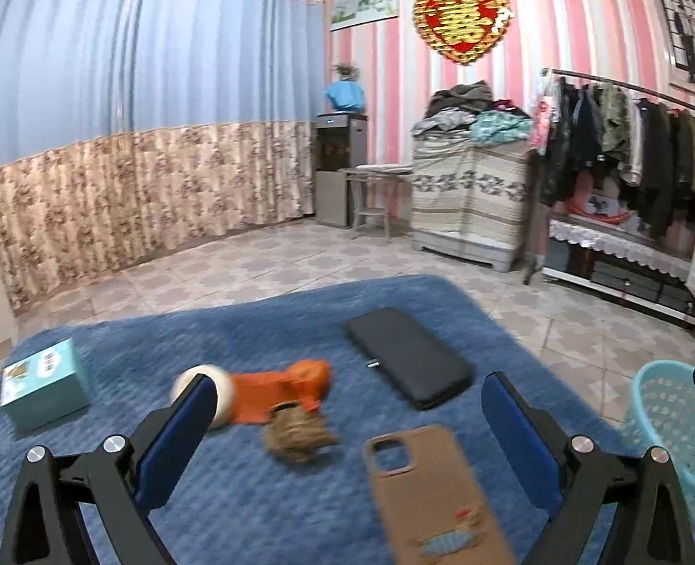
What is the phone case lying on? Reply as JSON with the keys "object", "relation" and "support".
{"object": "phone case", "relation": "on", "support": "blue blanket"}
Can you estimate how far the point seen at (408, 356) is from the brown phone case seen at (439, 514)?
Roughly 0.178 meters.
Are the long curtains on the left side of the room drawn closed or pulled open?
Drawn closed
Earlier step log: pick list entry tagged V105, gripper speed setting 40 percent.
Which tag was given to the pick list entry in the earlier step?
The pick list entry was tagged V105.
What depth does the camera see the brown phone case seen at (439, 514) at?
Looks like 0.175 meters.
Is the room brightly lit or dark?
Brightly lit
